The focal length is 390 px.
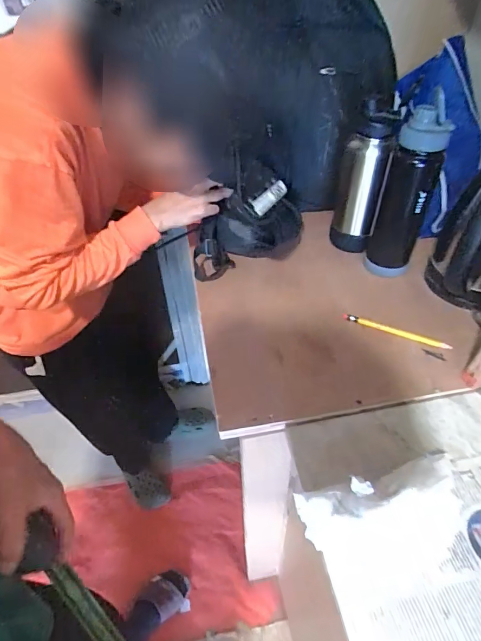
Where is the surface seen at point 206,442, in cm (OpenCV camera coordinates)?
(-12.5, 44.9, 142.3)

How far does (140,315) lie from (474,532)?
119.0cm

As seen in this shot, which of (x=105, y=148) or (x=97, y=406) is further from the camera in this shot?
(x=97, y=406)

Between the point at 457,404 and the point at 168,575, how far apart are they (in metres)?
1.001

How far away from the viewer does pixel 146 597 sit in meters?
1.076

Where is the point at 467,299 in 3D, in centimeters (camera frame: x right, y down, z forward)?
(36.1, -3.4, 61.3)

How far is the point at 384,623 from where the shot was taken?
14.02 inches

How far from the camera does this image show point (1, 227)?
515 mm

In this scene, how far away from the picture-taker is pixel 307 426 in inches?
19.85

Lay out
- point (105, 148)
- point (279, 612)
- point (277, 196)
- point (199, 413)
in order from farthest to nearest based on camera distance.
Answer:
point (199, 413) → point (279, 612) → point (105, 148) → point (277, 196)

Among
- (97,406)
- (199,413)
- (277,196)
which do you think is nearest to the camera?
(277,196)

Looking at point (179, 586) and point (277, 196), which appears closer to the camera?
point (277, 196)

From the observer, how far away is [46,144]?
45.6 centimetres

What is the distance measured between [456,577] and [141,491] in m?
1.120

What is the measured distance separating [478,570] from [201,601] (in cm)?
93.7

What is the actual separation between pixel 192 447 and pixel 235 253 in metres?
0.914

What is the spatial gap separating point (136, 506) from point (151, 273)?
78.5 cm

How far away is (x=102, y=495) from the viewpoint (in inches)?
51.87

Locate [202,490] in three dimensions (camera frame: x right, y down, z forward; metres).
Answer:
(-0.129, 0.582, 1.321)

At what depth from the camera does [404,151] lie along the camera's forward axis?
21.94 inches

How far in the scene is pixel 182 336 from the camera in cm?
139.5

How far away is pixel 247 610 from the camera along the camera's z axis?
105.3 cm
